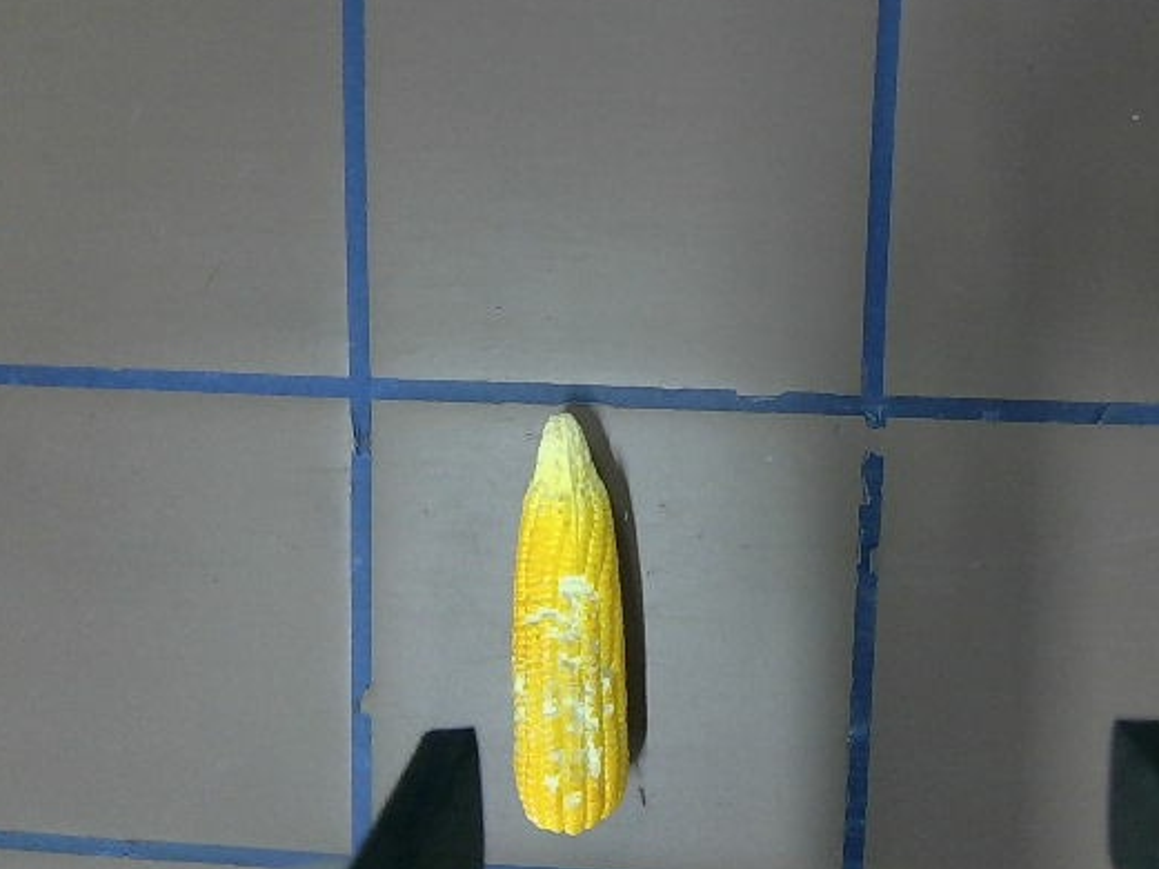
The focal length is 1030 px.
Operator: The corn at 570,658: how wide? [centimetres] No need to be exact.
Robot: 5 centimetres
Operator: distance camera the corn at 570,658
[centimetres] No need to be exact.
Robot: 46 centimetres
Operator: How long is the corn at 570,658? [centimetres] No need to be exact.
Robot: 19 centimetres
